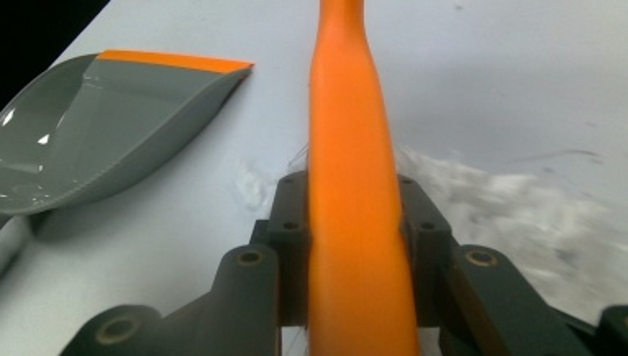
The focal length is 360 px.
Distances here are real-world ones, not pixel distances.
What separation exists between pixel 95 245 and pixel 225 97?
0.115 meters

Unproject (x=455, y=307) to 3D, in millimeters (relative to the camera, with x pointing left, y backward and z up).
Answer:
(-27, -69, -25)

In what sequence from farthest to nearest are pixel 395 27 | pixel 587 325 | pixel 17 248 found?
pixel 17 248 → pixel 395 27 → pixel 587 325

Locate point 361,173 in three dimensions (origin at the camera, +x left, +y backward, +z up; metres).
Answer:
(-0.011, -0.086, 0.001)

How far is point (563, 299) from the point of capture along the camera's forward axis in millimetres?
109

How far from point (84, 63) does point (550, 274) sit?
0.359m

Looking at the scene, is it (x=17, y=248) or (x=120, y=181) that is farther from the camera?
(x=17, y=248)

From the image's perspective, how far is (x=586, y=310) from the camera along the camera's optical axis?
0.105 meters

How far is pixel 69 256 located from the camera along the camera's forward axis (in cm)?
20.5

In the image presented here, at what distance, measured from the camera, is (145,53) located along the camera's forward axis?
0.288 m

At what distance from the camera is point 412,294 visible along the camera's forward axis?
0.076 meters

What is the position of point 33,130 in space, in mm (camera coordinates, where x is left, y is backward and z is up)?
(214, -270, 36)

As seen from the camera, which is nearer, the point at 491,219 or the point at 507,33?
the point at 491,219

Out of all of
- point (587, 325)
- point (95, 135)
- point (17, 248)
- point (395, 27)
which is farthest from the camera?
point (95, 135)

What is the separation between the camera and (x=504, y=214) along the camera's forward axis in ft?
0.425

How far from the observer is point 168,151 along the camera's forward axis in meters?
0.208

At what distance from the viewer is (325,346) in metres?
0.070

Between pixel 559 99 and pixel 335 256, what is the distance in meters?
0.125

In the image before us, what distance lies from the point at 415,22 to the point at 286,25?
0.289ft

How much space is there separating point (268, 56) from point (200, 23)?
9.4 centimetres

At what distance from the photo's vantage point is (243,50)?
0.244 metres

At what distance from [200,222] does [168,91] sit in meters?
0.114

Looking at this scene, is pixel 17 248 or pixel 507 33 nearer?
pixel 507 33
